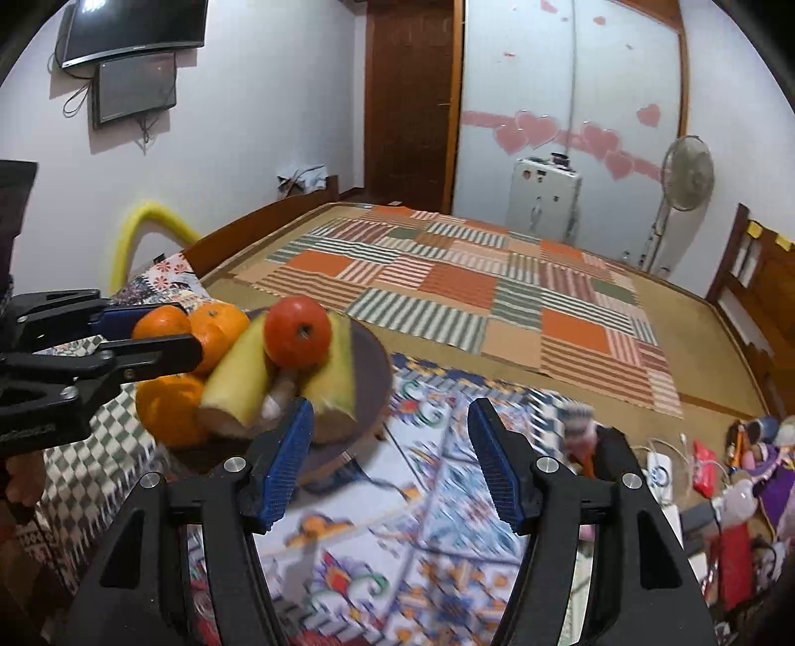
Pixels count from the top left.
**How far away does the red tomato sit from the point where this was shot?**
Approximately 7.1 inches

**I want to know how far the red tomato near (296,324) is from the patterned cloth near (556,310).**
Approximately 27.0 inches

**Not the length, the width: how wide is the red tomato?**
Approximately 1.7 inches

